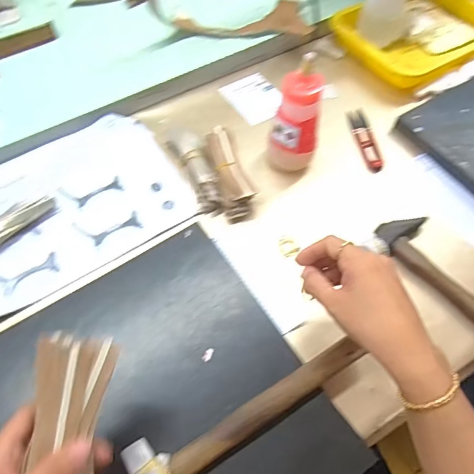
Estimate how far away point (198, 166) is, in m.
0.530
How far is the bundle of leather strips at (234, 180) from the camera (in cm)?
53.1
